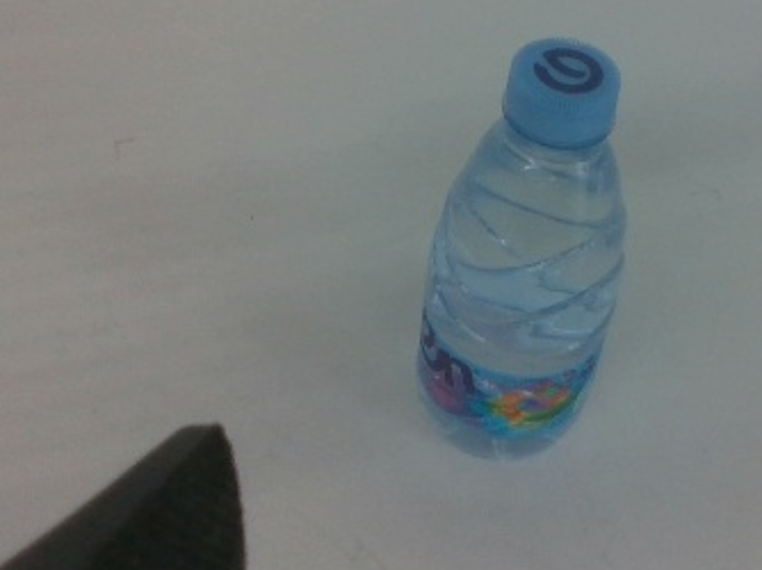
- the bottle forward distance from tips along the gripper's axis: 17.7 centimeters
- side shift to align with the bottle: left by 0.5 centimeters
